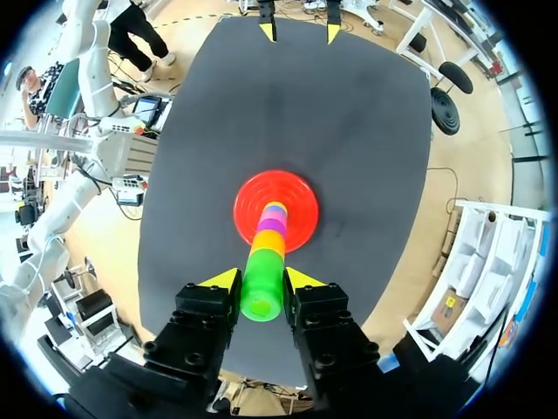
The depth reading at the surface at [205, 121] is 389 millimeters.
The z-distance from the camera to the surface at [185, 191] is 410 millimeters.
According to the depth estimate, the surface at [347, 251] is 366 millimeters from the camera.
